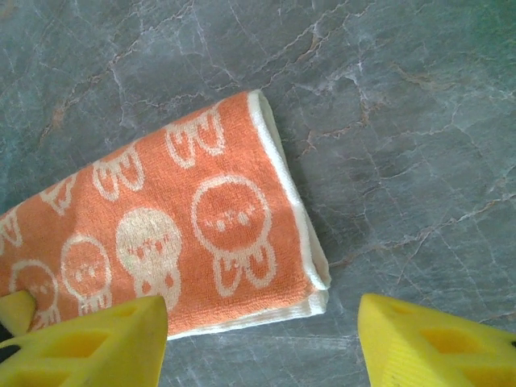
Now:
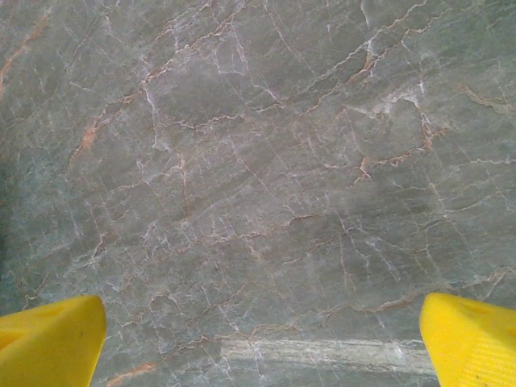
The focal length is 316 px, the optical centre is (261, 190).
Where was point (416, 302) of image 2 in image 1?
[355, 263]
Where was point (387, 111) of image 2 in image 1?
[330, 88]
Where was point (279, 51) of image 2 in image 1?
[235, 33]
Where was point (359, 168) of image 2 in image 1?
[306, 140]
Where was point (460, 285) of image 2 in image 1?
[393, 245]
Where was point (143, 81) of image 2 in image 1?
[111, 62]
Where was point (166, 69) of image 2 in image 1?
[132, 50]
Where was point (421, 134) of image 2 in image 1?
[359, 109]
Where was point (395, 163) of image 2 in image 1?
[337, 135]
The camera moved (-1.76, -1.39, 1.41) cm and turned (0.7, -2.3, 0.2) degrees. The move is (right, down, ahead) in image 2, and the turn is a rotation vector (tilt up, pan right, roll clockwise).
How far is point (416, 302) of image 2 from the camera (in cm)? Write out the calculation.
Same point in image 1: (355, 263)
Lens distortion: small
With the camera's turn undone = (355, 263) rotated by (-0.7, 2.3, -0.2) degrees = (370, 268)
Shift in x = 370 - 416 = -46 px
Pixels from centre = 370 - 261 = 109 px
Depth = (focal length · move right - pixels from centre · move ahead) / shift = (316 · (-1.76) - 109 · 1.41) / (-46) = (-556.16 - 153.69) / (-46) = -709.85 / (-46) = 15.4 cm
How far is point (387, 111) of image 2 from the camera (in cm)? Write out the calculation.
Same point in image 1: (330, 88)
Lens distortion: small
With the camera's turn undone = (330, 88) rotated by (-0.7, 2.3, -0.2) degrees = (343, 91)
Shift in x = 343 - 387 = -44 px
Pixels from centre = 343 - 261 = 82 px
Depth = (focal length · move right - pixels from centre · move ahead) / shift = (316 · (-1.76) - 82 · 1.41) / (-44) = (-556.16 - 115.62) / (-44) = -671.78 / (-44) = 15.3 cm
